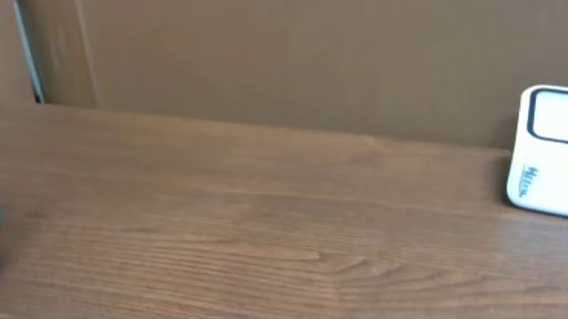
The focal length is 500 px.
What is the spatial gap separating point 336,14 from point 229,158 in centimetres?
21.1

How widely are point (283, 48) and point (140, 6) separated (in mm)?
197

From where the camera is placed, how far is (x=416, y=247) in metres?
0.413

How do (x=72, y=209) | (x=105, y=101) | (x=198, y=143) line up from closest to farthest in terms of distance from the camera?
(x=72, y=209), (x=198, y=143), (x=105, y=101)

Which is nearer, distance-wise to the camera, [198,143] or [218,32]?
[198,143]

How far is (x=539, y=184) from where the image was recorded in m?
0.441

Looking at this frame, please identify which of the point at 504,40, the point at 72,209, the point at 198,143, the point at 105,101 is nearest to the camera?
the point at 72,209

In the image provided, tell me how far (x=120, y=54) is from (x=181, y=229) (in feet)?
1.205

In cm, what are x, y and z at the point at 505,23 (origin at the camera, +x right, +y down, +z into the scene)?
(24.3, -14.9, 54.0)

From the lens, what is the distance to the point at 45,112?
27.70 inches

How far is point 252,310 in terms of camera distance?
34.7 centimetres

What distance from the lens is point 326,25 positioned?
60.5 centimetres

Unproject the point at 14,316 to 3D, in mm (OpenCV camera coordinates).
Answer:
(-184, 108, 346)

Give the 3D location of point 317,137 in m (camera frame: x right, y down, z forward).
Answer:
(0.042, -0.027, 0.626)

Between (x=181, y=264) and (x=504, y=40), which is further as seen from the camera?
(x=504, y=40)

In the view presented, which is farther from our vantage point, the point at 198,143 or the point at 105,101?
the point at 105,101

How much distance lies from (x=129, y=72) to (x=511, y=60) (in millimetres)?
502

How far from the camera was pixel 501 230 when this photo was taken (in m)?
0.433

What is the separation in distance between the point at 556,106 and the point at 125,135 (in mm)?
490

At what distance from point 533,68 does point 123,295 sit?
0.482 metres

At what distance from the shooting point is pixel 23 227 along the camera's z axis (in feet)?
1.466

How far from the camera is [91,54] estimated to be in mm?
732

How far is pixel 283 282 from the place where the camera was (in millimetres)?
375
